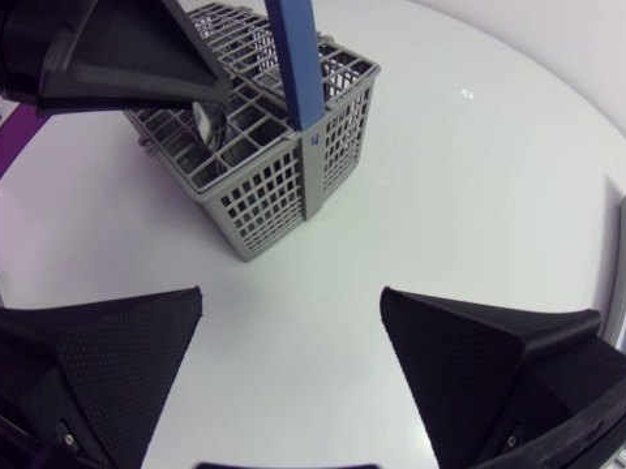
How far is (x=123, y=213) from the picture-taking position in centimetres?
26.8

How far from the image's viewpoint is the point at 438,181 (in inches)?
10.91

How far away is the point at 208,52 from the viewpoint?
0.090 m

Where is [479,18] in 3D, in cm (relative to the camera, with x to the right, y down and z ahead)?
(34.9, -42.8, 41.0)

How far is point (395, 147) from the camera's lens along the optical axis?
29.4 centimetres

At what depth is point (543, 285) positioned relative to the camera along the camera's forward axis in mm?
231

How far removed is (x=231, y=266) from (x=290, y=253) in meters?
0.052

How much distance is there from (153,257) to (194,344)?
3.64 inches

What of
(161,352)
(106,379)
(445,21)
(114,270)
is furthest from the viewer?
(445,21)

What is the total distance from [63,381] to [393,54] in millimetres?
471

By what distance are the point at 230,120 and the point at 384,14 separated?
0.465 meters

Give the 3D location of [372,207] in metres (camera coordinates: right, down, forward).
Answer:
(0.054, -0.024, 0.266)

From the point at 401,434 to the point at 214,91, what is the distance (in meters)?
0.257

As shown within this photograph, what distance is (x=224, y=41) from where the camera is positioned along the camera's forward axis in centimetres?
19.4

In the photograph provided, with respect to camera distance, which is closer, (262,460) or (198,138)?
(198,138)

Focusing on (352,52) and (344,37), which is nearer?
(352,52)

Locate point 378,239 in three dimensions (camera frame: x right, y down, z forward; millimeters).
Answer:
(57, 4, 255)

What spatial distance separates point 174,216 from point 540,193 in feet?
1.330

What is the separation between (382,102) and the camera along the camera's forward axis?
32.1 cm

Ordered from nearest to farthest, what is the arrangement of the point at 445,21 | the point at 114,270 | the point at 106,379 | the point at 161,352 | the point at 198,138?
the point at 106,379 → the point at 161,352 → the point at 198,138 → the point at 114,270 → the point at 445,21

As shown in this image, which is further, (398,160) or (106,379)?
(398,160)

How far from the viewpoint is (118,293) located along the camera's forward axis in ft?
0.768

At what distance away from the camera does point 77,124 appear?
13.06 inches
